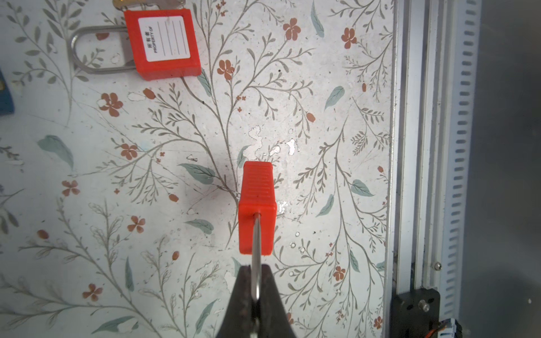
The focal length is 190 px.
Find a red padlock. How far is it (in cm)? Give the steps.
Pixel: (160, 31)
Endpoints: (70, 47), (196, 44)
Size in pixels = √((196 − 70)² + (47 − 44)²) = 126 px
Real size ≈ 9.4 cm
Distance from the camera = focal length × real size ÷ size in pixels = 190 × 9.4 ÷ 126 = 14.2 cm
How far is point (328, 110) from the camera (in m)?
0.197
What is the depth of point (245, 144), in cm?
17.9
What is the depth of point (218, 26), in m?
0.165
